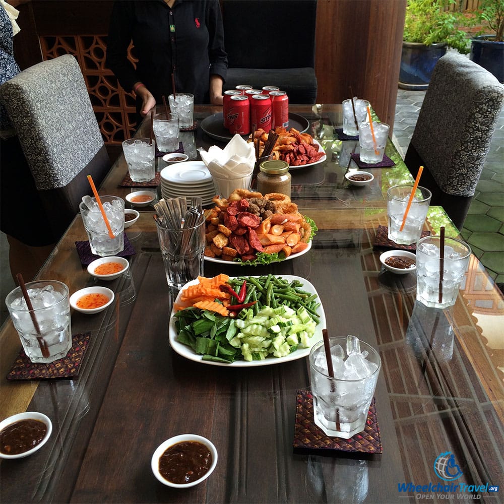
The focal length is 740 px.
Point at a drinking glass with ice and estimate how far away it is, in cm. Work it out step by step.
Position in the image: (344, 384)
Endpoints: (337, 436), (349, 335)
Size in pixels = √((349 - 337)² + (436 - 335)²) = 102 px
Real size ≈ 12.3 cm
Distance from the camera = focal length · real size / size in pixels = 740 · 12.3 / 102 = 89.2 cm
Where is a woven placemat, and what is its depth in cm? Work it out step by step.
Position in the image: (326, 442)
Endpoints: (296, 421), (380, 443)
Size in pixels = √((380 - 296)² + (443 - 421)²) = 87 px
Real size ≈ 10.6 cm
Distance from the camera = focal length · real size / size in pixels = 740 · 10.6 / 87 = 90.2 cm
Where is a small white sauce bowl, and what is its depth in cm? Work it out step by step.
Position in the image: (174, 442)
Endpoints: (150, 466), (216, 449)
Size in pixels = √((216 - 150)² + (466 - 449)²) = 68 px
Real size ≈ 8.0 cm
Distance from the camera = focal length · real size / size in pixels = 740 · 8.0 / 68 = 87.1 cm
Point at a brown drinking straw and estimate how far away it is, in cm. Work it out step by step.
Position in the image: (33, 315)
Endpoints: (17, 273), (47, 357)
Size in pixels = √((47 - 17)² + (357 - 273)²) = 89 px
Real size ≈ 11.9 cm
Distance from the camera = focal length · real size / size in pixels = 740 · 11.9 / 89 = 98.9 cm
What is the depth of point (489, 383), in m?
0.954
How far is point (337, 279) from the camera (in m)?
1.175
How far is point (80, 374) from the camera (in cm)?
99.1
